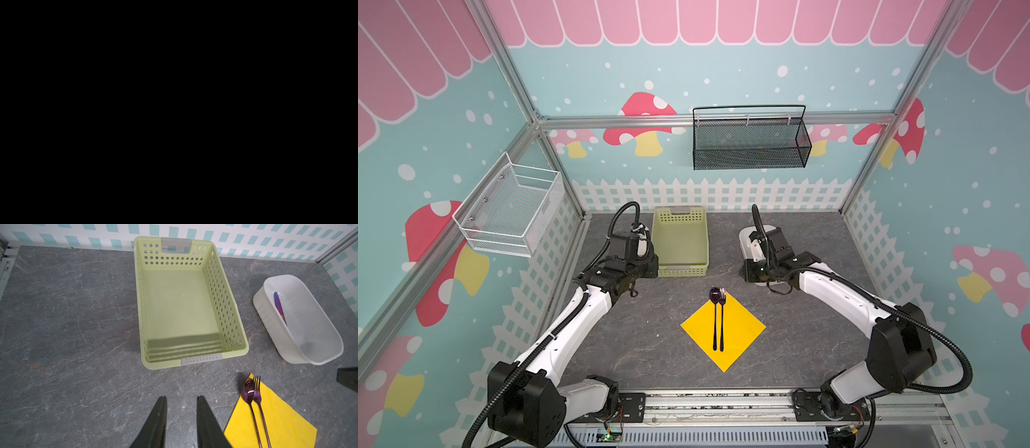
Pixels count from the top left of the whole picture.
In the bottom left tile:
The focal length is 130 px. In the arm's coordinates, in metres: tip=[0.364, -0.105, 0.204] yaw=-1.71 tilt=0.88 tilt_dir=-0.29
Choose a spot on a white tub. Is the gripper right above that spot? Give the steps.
White tub: at (261, 305)
Where the gripper would land: (164, 394)
Gap right in the picture: about 0.269 m
Gap up in the picture: about 0.217 m
Picture right, in the arm's axes = (cos(yaw), sin(yaw)) = (cos(-1.71), sin(-1.71)) = (-0.139, -0.990)
Picture up, in the arm's axes = (-sin(yaw), cos(yaw)) = (0.990, -0.139)
Move = gap right * picture right + gap up * picture up = 0.269 * (-0.139, -0.990) + 0.217 * (0.990, -0.139) = (0.177, -0.296) m
Goal = tip + move = (0.364, -0.105) + (0.177, -0.296) = (0.541, -0.401) m
Length of the move = sqrt(0.177^2 + (-0.296)^2) = 0.345 m
Lined up (within 0.02 m)? 0.345 >= 0.02, so no
